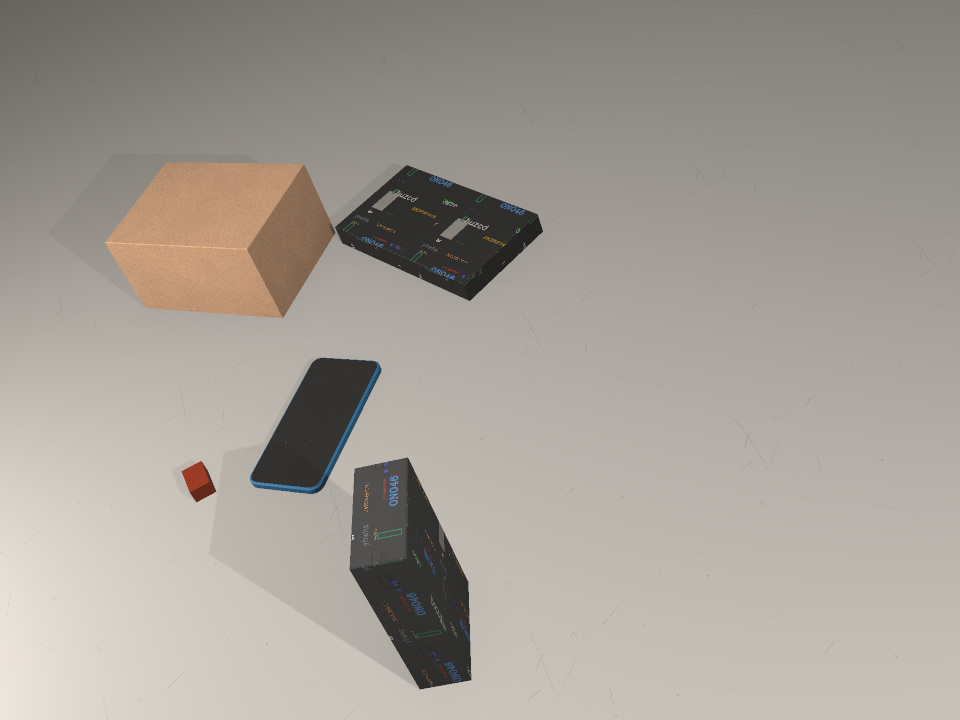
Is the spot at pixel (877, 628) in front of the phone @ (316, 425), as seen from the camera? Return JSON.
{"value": true}
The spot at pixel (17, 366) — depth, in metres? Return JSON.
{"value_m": 1.39}
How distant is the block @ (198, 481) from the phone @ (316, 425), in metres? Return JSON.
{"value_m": 0.12}
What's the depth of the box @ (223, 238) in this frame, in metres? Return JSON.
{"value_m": 1.28}
